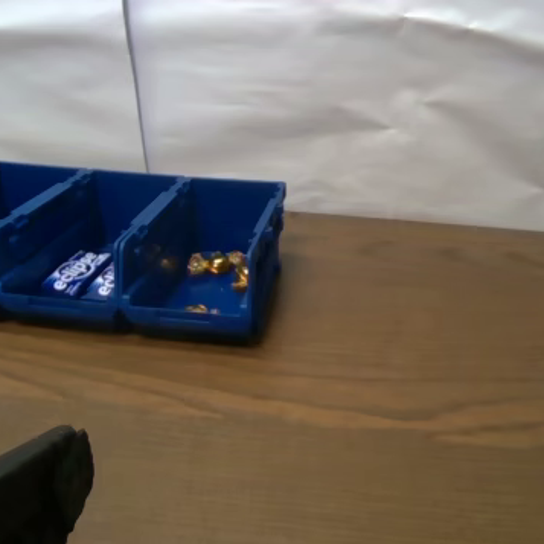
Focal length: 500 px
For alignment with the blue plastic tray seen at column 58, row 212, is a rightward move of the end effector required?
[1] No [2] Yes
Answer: [1]
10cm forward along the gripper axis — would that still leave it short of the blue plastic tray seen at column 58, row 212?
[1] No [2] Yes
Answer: [2]
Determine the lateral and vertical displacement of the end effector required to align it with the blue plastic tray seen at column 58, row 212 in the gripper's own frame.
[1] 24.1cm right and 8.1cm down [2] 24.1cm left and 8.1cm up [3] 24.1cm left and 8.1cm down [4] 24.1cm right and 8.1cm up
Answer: [3]
